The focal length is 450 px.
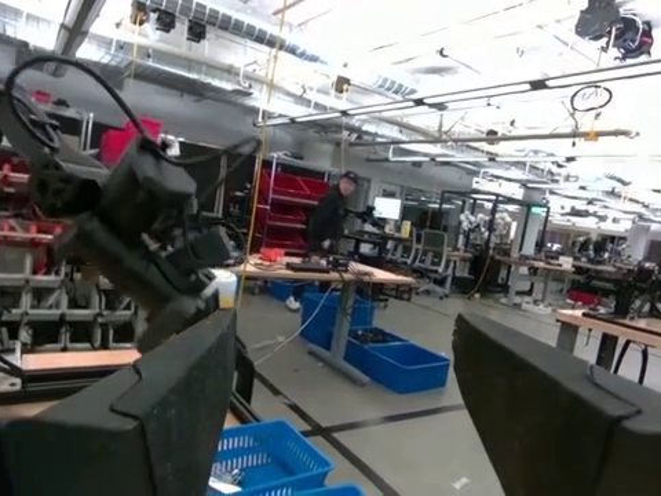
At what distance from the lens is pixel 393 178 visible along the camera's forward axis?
18.333ft

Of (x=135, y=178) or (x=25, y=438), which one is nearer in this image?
(x=25, y=438)

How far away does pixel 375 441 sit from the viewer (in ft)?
7.542

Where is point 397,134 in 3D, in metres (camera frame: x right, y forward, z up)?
(0.791, 5.453, 1.369)

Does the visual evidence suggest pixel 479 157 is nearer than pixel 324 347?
No

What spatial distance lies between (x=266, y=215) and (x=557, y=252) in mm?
3328

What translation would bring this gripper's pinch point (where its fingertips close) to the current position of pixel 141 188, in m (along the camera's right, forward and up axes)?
(-0.168, 0.269, 0.071)

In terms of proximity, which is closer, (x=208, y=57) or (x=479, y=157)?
(x=208, y=57)

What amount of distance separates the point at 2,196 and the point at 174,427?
2319 mm

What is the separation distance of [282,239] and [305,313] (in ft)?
4.103

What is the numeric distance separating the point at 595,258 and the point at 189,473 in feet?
18.766

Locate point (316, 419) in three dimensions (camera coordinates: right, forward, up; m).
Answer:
(-0.083, 2.410, -0.929)

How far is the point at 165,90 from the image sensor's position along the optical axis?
4911 mm

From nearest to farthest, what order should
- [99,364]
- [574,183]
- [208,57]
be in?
[99,364] → [208,57] → [574,183]

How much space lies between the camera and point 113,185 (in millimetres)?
391

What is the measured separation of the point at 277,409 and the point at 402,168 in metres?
3.847

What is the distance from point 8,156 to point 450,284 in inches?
196.58

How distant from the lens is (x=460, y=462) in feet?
7.372

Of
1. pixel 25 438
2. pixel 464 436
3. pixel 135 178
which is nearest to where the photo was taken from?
pixel 25 438

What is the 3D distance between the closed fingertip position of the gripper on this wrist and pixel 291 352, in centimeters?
336.1

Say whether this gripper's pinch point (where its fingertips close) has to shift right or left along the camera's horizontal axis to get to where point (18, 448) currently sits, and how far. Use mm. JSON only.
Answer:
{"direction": "left", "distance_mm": 28}

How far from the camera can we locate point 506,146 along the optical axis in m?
5.423

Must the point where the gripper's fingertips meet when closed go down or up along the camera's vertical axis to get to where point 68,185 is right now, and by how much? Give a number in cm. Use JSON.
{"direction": "up", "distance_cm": 7.8}

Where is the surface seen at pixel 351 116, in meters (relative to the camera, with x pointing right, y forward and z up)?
(0.240, 5.290, 1.548)

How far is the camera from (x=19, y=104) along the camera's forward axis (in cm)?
47.6

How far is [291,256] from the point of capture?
9.606 feet

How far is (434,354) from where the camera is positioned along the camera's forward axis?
317.9 cm
